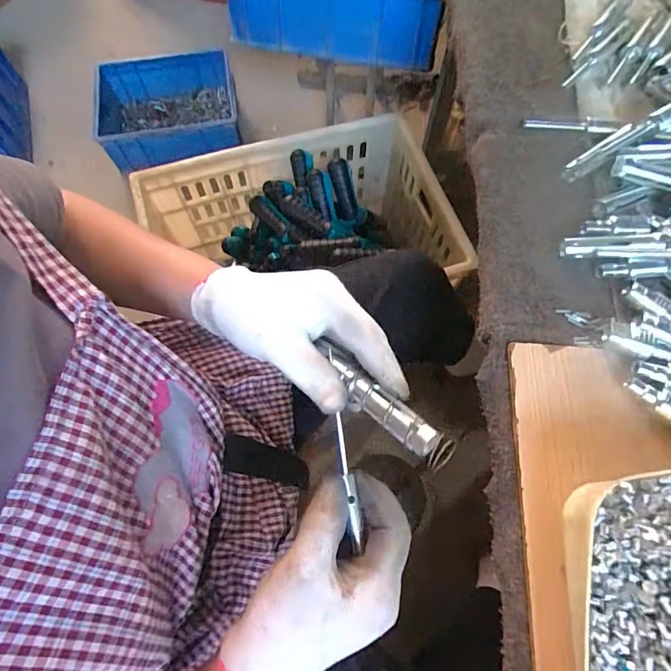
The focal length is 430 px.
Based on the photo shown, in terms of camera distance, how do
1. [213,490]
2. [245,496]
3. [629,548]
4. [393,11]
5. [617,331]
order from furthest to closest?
[393,11] > [245,496] > [617,331] > [213,490] > [629,548]

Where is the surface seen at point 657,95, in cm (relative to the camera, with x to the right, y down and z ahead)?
(32.6, -24.3, 43.8)

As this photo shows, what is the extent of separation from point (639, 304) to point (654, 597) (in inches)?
8.36

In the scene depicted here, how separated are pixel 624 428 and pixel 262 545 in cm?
29.6

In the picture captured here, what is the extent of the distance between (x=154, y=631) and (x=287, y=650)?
0.074 metres

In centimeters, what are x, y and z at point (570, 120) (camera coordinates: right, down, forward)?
(23.3, -21.3, 42.9)

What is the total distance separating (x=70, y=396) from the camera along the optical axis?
217 mm

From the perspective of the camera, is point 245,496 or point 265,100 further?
point 265,100

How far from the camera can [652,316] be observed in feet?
1.114

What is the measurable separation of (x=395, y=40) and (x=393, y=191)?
278mm

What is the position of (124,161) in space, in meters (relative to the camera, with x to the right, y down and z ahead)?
(-0.543, -0.446, 1.113)

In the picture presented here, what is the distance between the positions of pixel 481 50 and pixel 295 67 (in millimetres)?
869

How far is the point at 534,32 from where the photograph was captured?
48.2cm

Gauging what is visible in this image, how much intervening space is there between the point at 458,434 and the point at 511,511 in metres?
0.608

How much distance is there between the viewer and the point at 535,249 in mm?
381

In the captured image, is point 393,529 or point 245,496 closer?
point 393,529

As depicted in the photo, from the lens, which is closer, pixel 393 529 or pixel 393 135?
pixel 393 529

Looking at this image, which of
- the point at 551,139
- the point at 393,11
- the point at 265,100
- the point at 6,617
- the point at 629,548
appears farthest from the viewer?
the point at 265,100

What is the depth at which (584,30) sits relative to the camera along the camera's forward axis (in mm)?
478

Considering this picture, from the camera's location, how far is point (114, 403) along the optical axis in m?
0.239

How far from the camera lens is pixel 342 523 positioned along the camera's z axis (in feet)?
0.847

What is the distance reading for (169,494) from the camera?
0.263 metres

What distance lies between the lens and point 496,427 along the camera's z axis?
335 mm
